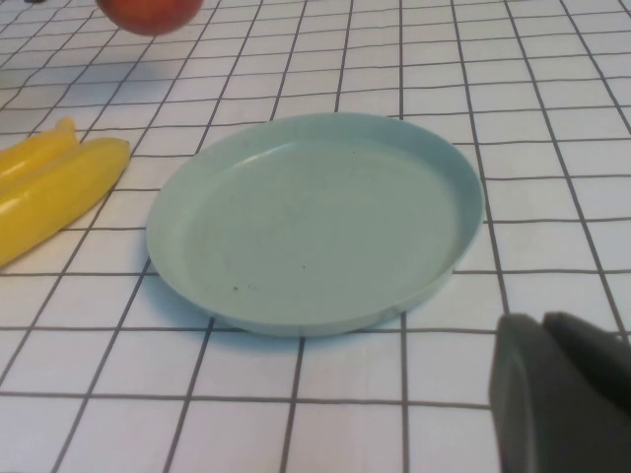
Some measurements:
The range from the camera to the bananas seen at [49, 187] is 36.1 centimeters.
Along the camera's viewing axis, the surface at [198, 409] is 26.9 centimeters out.
The distance between the lens and the surface at [253, 276] is 32.5 centimeters.
Straight-line distance, the bananas seen at [49, 187] to the surface at [184, 290]: 11.7 centimeters.
